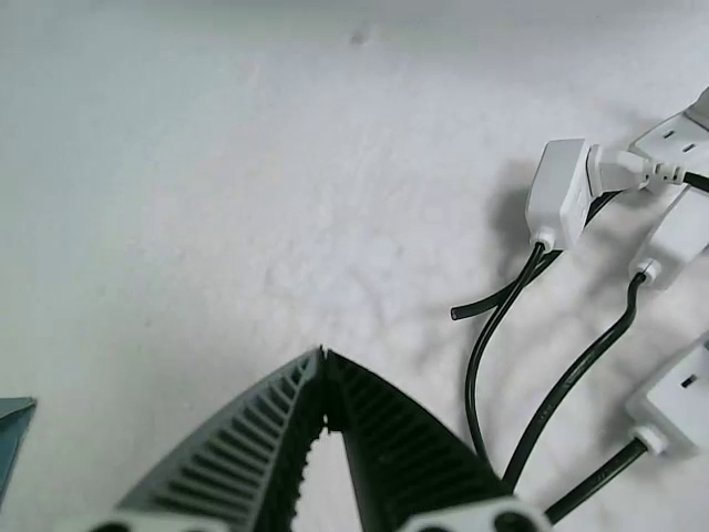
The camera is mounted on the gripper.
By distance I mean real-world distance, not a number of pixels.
A straight line from pixel (613, 208) to pixel (186, 254) would be 19.6 cm long.
Between pixel (456, 258) and pixel (27, 135), the one closer to the camera is pixel (456, 258).
Comparing how far pixel (613, 208) and pixel (511, 112) are from the camera, the nearer is pixel (613, 208).
The 3D distance between pixel (166, 43) and pixel (456, 258) comes to 23.3 cm.
The range from the camera to pixel (430, 508) is 7.9 cm.
Looking at pixel (186, 254) and pixel (166, 43), what sits nearer the lens is pixel (186, 254).
Measured point to point, pixel (511, 112) and pixel (27, 135) are 27.3 cm apart.
